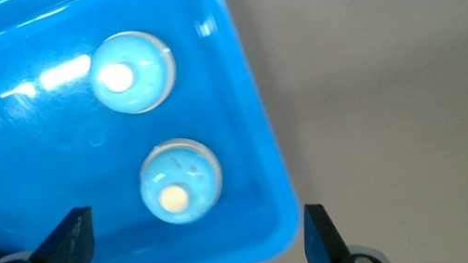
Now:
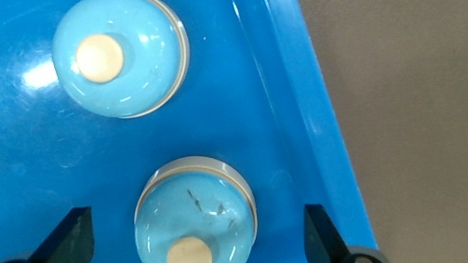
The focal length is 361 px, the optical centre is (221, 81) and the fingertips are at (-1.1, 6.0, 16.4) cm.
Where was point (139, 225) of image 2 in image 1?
[143, 181]
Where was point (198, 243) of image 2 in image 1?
[179, 190]
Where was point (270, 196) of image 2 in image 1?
[229, 160]
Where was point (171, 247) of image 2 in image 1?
[163, 192]
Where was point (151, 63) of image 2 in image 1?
[149, 79]
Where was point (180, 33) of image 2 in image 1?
[168, 56]
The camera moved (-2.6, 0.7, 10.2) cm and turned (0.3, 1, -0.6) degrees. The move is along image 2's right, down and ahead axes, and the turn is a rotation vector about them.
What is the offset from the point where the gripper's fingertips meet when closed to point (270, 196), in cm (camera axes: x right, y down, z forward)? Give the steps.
Same point in image 1: (229, 160)
Lens distortion: small
With the camera's turn undone = (229, 160) rotated by (-0.3, -1, 0.6) degrees = (222, 162)
Parallax in x = 222 − 270 = -48 px
Pixels from centre = 222 − 221 = 1 px
Depth = (focal length × move right − pixels from centre × move ahead) / parallax = (361 × (-2.6) − 1 × 10.2) / (-48) = (-938.6 − 10.2) / (-48) = -948.8 / (-48) = 19.8 cm
Right of the camera = (x − centre x) × depth / focal length = (270 − 221) × 19.8 / 361 = 2.7 cm
Down from the camera = (y − centre y) × depth / focal length = (196 − 81) × 19.8 / 361 = 6.3 cm
From the fingertips = (right, down, depth) − fingertips = (2.7, 6.3, 19.8) − (-1.1, 6.0, 16.4) = (3.8, 0.3, 3.4) cm
Between the fingers? no
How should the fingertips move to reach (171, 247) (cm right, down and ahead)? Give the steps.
Same point in image 1: (163, 192)
Lens distortion: small
With the camera's turn undone = (163, 192) rotated by (-0.3, -1, 0.6) degrees = (155, 194)
Parallax in y = 194 − 247 = -53 px
Pixels from centre = 194 − 81 = 113 px
Depth = (focal length × move down − pixels from centre × move ahead) / parallax = (361 × 0.7 − 113 × 10.2) / (-53) = (252.7 − 1152.6) / (-53) = -899.9 / (-53) = 17.0 cm
Right of the camera = (x − centre x) × depth / focal length = (171 − 221) × 17.0 / 361 = -2.4 cm
Down from the camera = (y − centre y) × depth / focal length = (247 − 81) × 17.0 / 361 = 7.8 cm
From the fingertips = (right, down, depth) − fingertips = (-2.4, 7.8, 17.0) − (-1.1, 6.0, 16.4) = (-1.3, 1.8, 0.6) cm
Between the fingers? no
